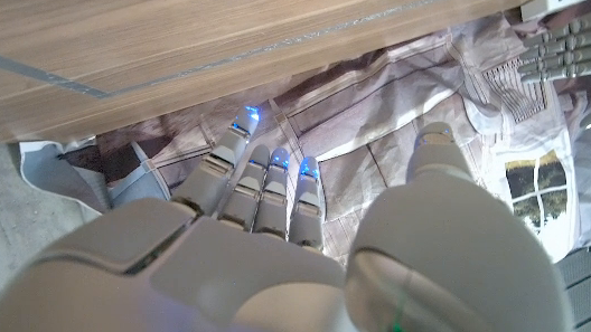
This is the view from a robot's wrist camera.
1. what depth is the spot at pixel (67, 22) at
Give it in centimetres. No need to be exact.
~20 cm
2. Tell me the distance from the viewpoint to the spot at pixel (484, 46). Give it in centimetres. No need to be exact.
~77 cm
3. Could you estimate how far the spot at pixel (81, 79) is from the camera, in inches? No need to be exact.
~12 in
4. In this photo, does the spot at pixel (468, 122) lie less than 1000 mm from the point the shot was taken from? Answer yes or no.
yes
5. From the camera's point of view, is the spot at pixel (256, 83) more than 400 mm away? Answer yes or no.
yes
